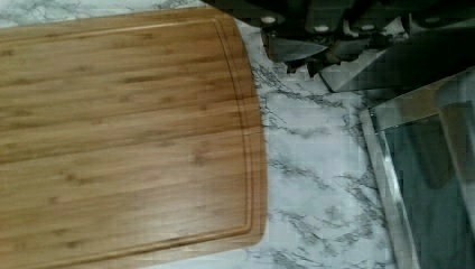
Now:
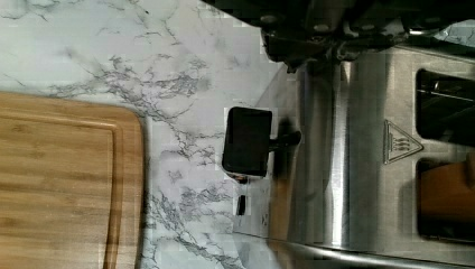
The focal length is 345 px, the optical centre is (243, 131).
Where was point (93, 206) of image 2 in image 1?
[219, 77]
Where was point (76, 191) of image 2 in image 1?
[204, 70]
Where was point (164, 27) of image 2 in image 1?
out of view
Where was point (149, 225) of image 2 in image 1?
[257, 86]
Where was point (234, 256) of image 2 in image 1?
[321, 93]
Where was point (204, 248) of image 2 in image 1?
[299, 93]
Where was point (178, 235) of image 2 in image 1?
[278, 89]
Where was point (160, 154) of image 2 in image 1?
[248, 36]
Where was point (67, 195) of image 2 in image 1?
[199, 74]
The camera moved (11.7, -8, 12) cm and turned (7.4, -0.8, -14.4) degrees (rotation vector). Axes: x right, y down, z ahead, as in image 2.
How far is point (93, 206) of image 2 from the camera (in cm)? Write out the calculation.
Match in image 1: (219, 77)
Lens distortion: small
Corrected for the turn = (219, 77) rotated by (-7.4, 0.8, 14.4) degrees = (233, 118)
Disparity in x = 233 − 93 = 140 px
Pixels from centre = 233 − 243 = -10 px
Depth = (focal length × move right − pixels from centre × move ahead) ÷ disparity = (345 × 11.7 − (-10) × 12) ÷ 140 = (4036.5 − (-120)) ÷ 140 = 4156.5 ÷ 140 = 29.7 cm
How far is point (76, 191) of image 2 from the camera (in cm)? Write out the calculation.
Match in image 1: (204, 70)
Lens distortion: small
Corrected for the turn = (204, 70) rotated by (-7.4, 0.8, 14.4) degrees = (220, 108)
Disparity in x = 220 − 76 = 144 px
Pixels from centre = 220 − 243 = -23 px
Depth = (focal length × move right − pixels from centre × move ahead) ÷ disparity = (345 × 11.7 − (-23) × 12) ÷ 144 = (4036.5 − (-276)) ÷ 144 = 4312.5 ÷ 144 = 29.9 cm
